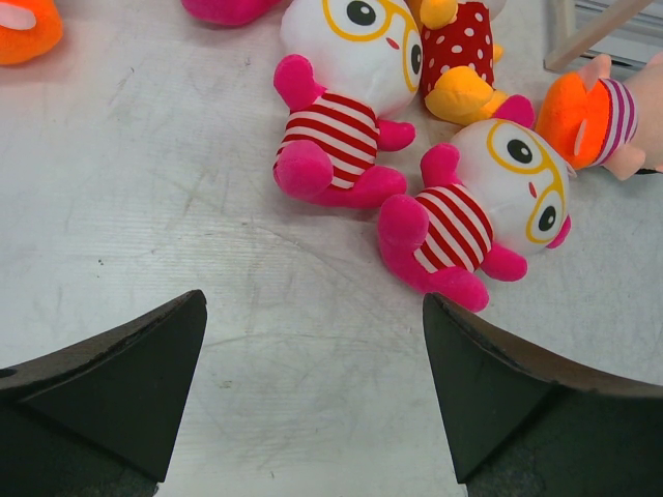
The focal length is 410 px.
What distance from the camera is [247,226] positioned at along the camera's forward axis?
342 mm

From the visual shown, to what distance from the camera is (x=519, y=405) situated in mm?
74

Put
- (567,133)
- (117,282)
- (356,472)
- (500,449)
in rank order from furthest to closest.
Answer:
1. (567,133)
2. (356,472)
3. (117,282)
4. (500,449)

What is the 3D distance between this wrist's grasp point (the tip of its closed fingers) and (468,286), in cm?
20.0

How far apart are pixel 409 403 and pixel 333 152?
0.734 feet

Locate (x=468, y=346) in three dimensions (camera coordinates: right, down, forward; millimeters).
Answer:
(34, 23, 99)

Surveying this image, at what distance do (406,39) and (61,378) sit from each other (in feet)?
1.039

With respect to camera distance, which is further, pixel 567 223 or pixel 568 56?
pixel 568 56

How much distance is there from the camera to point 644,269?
437 millimetres

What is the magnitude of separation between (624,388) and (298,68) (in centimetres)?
26.9

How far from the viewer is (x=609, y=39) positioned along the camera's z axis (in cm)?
46.7

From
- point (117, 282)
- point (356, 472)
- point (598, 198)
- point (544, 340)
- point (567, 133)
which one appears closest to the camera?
point (117, 282)

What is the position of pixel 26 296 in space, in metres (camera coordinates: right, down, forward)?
(-0.224, 0.032, 0.297)

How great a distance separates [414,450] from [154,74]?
0.392 meters

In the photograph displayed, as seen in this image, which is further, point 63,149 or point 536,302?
point 536,302

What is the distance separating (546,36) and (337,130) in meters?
0.316

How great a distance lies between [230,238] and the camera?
0.338 meters

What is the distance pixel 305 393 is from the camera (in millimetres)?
336

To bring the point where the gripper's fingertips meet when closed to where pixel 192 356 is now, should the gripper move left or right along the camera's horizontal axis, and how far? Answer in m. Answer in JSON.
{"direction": "left", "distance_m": 0.040}

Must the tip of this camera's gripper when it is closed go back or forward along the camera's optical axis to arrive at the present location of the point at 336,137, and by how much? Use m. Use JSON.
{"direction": "forward", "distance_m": 0.148}

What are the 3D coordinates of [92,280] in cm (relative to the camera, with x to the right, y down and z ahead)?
(-18.1, 2.1, 30.9)

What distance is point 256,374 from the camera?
0.329m

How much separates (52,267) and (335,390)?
24.1cm

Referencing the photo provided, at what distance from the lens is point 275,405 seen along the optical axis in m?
0.330

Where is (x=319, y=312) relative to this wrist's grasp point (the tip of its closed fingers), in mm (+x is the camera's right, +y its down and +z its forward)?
(-3, 33, 198)

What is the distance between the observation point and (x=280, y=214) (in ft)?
1.150

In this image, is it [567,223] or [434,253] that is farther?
[567,223]
